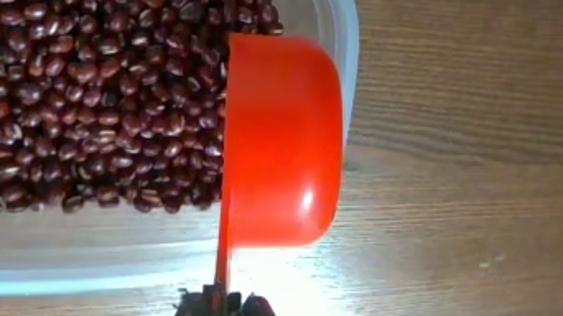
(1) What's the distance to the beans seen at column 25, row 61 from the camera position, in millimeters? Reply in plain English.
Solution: The beans seen at column 25, row 61 sits 161 millimeters from the camera.
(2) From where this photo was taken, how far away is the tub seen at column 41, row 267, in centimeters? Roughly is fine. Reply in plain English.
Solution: From where the picture was taken, the tub seen at column 41, row 267 is about 16 centimeters away.
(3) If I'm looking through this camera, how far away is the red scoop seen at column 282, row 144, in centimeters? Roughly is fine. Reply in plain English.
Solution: Seen from the camera, the red scoop seen at column 282, row 144 lies at a depth of 10 centimeters.
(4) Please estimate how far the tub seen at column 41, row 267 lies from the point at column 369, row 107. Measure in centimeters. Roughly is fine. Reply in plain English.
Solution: As the crow flies, the tub seen at column 41, row 267 to the point at column 369, row 107 is 17 centimeters.
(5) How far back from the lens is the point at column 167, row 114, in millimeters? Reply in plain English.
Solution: The point at column 167, row 114 sits 179 millimeters from the camera.
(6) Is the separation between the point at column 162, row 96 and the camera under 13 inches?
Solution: Yes.
